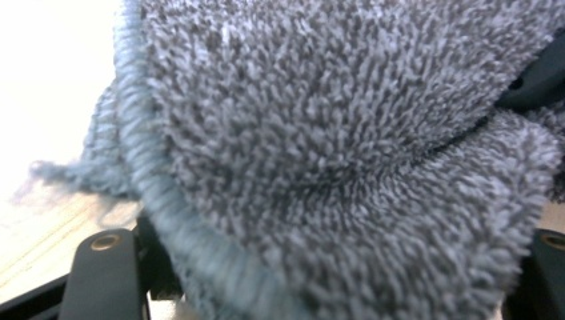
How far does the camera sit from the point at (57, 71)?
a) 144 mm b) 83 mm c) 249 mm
a

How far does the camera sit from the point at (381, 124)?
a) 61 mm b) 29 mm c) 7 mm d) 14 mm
a

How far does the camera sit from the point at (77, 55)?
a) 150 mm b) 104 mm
a

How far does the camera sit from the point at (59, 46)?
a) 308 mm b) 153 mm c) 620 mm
b

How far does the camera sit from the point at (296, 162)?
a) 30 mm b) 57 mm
b

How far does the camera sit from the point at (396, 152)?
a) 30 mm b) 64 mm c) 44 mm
b

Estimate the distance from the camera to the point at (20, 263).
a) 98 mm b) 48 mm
a

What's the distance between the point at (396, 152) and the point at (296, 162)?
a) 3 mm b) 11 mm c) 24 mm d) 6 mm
c

